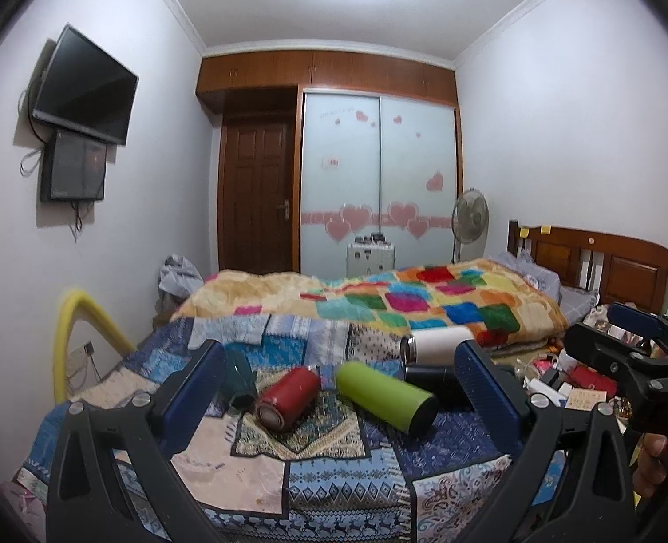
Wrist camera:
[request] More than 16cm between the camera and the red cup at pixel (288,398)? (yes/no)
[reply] yes
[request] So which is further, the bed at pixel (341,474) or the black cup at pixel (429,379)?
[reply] the black cup
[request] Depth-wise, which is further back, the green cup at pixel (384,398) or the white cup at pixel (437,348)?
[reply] the white cup
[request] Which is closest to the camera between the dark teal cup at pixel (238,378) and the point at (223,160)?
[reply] the dark teal cup at pixel (238,378)
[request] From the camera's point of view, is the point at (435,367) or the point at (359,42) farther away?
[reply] the point at (359,42)
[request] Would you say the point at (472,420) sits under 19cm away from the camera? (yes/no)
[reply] no
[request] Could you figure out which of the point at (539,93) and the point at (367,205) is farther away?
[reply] the point at (367,205)
